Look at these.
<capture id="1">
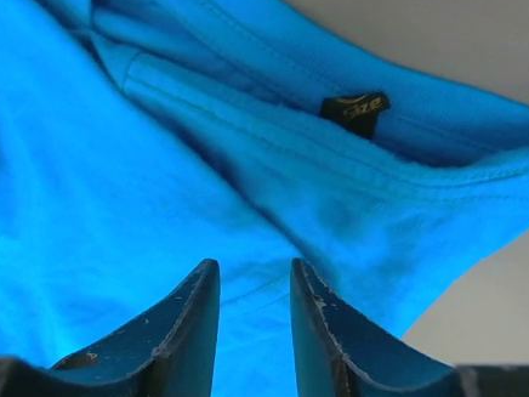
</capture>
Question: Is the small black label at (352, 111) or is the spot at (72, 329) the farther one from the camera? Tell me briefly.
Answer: The spot at (72, 329), by depth.

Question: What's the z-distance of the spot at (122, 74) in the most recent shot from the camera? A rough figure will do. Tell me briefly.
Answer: About 14 cm from the camera.

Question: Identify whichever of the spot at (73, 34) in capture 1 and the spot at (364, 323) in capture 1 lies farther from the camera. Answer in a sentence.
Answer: I think the spot at (73, 34) in capture 1.

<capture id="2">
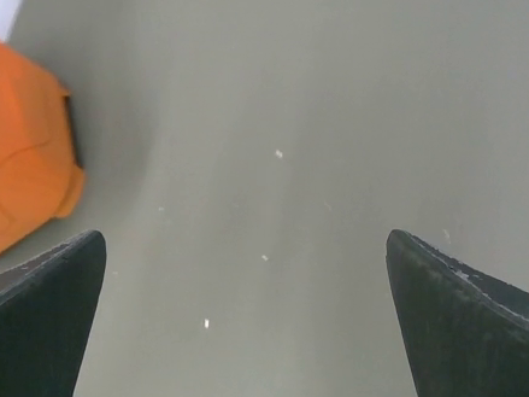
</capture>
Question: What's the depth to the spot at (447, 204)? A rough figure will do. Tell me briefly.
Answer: Approximately 40 cm.

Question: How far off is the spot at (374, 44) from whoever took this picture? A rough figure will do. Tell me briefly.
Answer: 47 cm, roughly.

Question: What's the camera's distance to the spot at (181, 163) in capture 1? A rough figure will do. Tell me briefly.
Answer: Somewhere near 15 cm.

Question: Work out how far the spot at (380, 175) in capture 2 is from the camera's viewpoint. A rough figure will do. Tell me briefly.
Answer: 44 cm or so.

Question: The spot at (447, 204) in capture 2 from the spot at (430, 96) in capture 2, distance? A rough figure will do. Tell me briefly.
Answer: Somewhere around 10 cm.

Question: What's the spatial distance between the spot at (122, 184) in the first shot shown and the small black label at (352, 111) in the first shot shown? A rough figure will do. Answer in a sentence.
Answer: My estimate is 8 cm.

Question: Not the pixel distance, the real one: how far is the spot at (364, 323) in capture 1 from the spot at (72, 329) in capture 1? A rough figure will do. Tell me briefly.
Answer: Close to 16 cm.

